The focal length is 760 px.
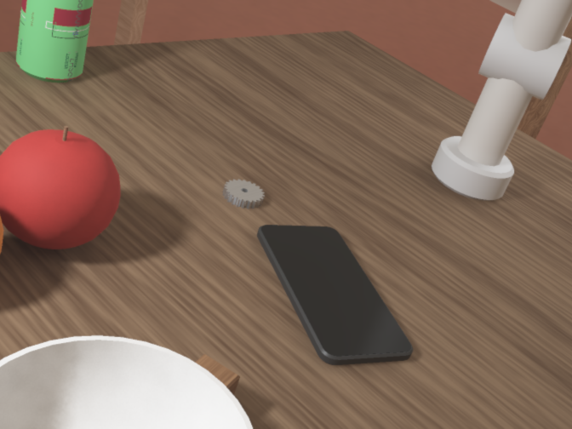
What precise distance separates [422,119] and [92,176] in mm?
539

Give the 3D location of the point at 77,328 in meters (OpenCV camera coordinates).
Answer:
(-0.129, 0.071, 0.476)

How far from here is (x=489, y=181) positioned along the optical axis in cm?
77.4

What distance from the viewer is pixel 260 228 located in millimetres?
614

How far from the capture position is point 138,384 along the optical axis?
0.412m

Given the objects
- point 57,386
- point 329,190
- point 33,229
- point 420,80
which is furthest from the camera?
point 420,80

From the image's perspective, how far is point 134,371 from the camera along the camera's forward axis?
41.1 cm

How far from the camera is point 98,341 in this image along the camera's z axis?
0.403 meters

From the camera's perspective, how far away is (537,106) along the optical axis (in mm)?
2189

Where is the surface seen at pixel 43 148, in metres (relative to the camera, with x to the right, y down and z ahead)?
(-0.155, -0.042, 0.496)

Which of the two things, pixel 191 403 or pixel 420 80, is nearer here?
pixel 191 403

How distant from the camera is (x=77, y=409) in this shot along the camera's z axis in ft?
1.323

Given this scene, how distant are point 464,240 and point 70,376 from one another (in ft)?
1.378

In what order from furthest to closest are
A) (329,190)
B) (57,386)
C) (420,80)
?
1. (420,80)
2. (329,190)
3. (57,386)

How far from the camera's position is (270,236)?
1.993 feet

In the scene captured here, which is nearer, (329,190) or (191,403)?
(191,403)

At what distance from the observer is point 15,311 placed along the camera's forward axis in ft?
1.554

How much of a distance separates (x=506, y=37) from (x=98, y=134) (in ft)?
1.290

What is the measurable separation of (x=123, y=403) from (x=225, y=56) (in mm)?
595

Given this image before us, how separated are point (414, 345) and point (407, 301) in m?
0.052

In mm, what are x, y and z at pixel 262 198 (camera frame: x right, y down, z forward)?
(-20, -14, 654)

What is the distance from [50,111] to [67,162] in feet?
0.729

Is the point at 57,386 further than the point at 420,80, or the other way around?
the point at 420,80
